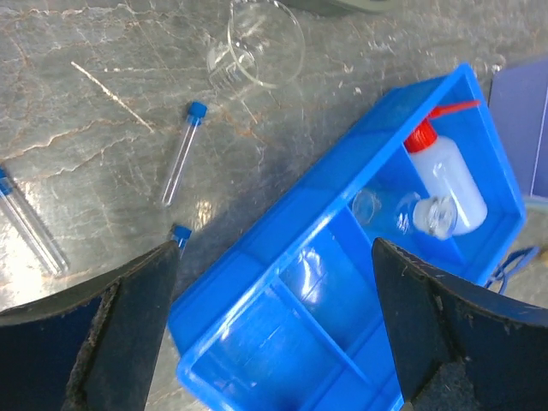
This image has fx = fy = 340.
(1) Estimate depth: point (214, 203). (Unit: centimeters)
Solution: Around 28.8 cm.
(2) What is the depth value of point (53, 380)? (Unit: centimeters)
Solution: Around 6.7 cm.
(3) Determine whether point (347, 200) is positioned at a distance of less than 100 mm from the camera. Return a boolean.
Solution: False
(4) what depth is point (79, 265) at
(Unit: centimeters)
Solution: Around 24.5 cm.
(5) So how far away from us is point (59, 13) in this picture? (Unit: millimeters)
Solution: Around 225 mm.
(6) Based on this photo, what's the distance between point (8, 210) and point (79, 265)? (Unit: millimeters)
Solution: Around 58 mm.
